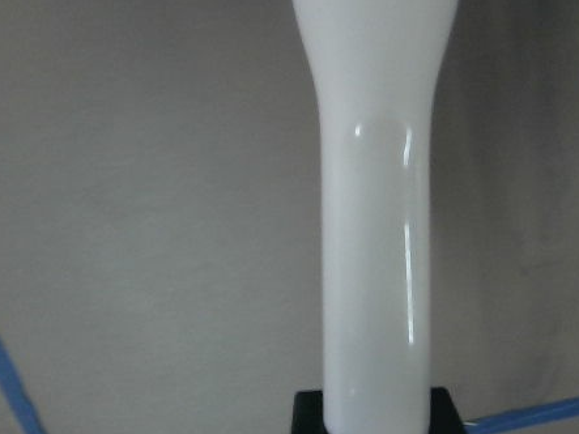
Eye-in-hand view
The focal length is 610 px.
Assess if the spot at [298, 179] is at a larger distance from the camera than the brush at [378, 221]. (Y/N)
Y
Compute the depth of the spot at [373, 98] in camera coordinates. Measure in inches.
5.0 inches
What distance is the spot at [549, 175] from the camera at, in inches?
8.3 inches
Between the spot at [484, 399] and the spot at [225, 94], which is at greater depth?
The spot at [484, 399]
